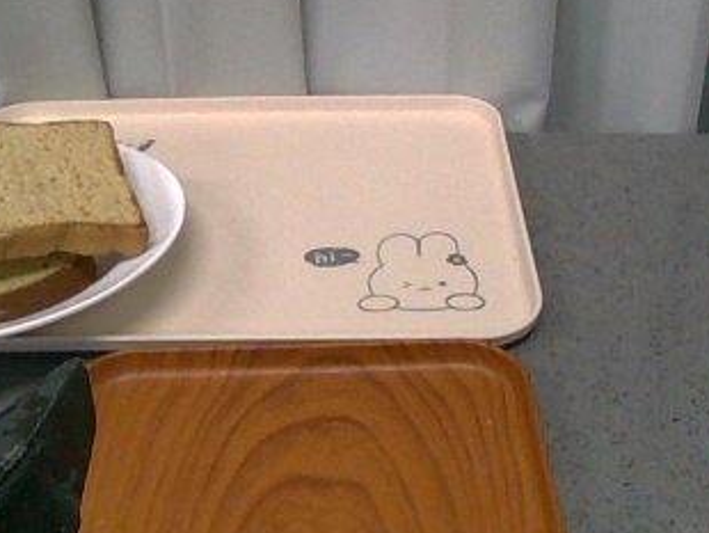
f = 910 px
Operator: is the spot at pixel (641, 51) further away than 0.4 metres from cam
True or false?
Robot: True
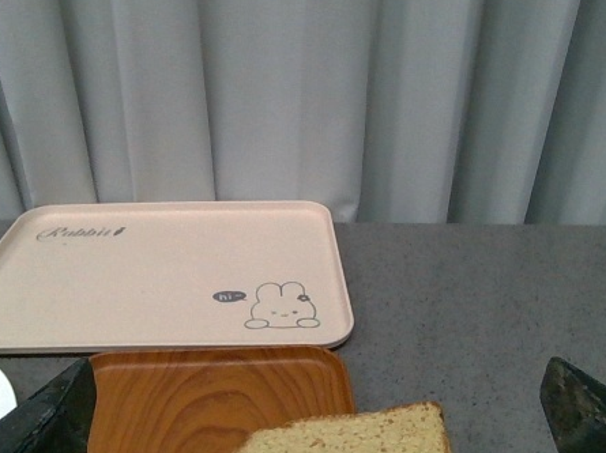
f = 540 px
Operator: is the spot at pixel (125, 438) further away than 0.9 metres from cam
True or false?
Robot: False
